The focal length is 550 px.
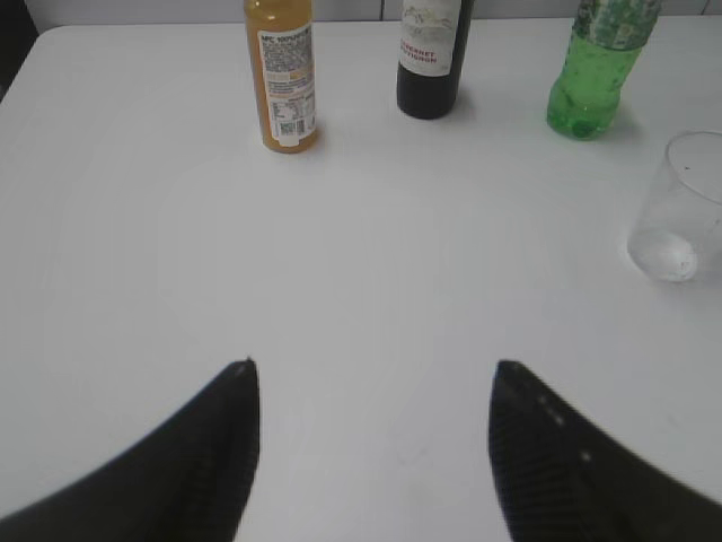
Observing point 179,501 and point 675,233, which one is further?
point 675,233

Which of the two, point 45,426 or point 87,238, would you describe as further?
point 87,238

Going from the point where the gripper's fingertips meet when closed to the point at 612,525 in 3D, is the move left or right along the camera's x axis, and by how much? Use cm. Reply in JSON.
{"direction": "right", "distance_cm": 2.7}

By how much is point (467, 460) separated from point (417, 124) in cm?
32.5

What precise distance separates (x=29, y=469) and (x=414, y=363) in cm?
24.1

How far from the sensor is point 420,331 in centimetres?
39.2

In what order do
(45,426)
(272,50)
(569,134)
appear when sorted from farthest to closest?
1. (569,134)
2. (272,50)
3. (45,426)

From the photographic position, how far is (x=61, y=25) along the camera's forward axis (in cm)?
64.2

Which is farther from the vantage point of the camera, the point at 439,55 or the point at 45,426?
the point at 439,55

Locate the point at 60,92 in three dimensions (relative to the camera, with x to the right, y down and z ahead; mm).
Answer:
(-303, -163, 558)

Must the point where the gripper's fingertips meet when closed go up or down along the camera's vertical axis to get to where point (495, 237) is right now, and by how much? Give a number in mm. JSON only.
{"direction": "up", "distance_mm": 47}

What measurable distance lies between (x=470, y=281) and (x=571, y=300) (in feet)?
0.24

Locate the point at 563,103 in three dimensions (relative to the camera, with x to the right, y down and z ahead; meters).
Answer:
(0.184, -0.140, 0.513)

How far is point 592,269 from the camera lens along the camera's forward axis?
0.43 metres

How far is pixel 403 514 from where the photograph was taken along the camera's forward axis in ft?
1.04

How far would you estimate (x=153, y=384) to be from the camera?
1.189 feet

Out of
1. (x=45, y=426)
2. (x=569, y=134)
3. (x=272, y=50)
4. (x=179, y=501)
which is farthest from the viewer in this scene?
(x=569, y=134)

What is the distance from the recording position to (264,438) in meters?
0.34

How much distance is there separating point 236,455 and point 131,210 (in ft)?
1.32

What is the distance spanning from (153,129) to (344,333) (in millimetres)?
288

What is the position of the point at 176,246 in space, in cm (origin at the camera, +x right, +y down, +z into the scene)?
(-14.7, -0.7, 43.6)

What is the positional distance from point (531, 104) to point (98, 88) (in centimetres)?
43.9

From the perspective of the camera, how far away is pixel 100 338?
15.06 inches

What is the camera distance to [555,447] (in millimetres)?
85

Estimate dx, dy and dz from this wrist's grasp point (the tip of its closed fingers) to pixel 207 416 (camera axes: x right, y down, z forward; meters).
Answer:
(-0.028, -0.006, -0.028)

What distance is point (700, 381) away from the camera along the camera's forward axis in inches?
14.75

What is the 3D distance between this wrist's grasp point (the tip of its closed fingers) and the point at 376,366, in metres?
0.26
